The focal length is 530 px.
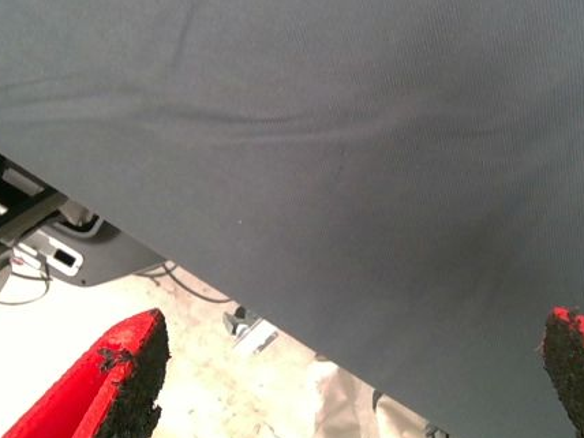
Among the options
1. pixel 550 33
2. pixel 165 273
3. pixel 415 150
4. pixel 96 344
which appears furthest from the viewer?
pixel 165 273

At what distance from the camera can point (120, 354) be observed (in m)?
0.08

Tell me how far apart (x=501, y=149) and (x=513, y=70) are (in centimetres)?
3.1

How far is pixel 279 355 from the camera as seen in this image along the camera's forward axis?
152.4 cm

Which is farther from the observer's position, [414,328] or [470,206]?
[414,328]

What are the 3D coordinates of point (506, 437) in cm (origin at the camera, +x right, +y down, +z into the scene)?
(11.3, 11.5, 27.4)

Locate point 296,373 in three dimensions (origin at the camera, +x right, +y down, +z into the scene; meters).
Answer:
(0.015, 0.449, 1.550)

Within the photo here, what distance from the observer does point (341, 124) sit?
0.670 feet

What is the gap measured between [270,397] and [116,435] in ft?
5.36

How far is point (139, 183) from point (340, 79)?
0.10 metres

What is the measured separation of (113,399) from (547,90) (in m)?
0.18

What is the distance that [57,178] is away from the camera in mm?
232

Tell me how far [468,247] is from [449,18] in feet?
0.31

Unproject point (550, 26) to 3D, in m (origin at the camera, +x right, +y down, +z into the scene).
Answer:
(0.090, -0.067, 0.176)

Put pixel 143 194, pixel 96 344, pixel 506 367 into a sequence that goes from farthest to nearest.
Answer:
pixel 506 367, pixel 143 194, pixel 96 344

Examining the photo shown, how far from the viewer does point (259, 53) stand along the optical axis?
0.20 meters

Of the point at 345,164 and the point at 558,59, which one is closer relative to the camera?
the point at 558,59

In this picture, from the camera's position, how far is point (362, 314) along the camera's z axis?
0.814 ft

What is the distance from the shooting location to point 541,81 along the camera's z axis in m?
0.18

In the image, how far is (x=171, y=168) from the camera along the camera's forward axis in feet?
0.73

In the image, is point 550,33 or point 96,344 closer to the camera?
point 96,344

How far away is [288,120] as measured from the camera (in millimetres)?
206

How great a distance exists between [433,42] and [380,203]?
6.8cm
